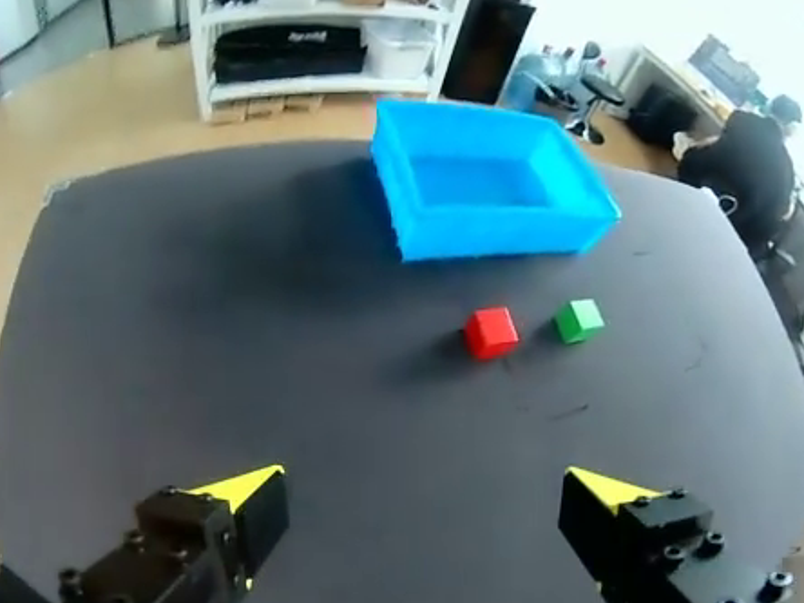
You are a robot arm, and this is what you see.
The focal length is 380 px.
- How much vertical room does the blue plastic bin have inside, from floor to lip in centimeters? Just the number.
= 6.7
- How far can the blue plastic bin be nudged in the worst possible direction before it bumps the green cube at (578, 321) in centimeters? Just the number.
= 6.4
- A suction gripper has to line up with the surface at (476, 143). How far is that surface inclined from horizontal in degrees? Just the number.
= 84
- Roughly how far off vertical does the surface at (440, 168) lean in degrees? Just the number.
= 87
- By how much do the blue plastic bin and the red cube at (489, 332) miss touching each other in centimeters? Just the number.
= 6.5
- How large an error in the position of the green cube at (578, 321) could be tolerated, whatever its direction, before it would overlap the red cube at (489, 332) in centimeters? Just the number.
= 6.5
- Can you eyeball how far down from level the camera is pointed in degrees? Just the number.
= 57
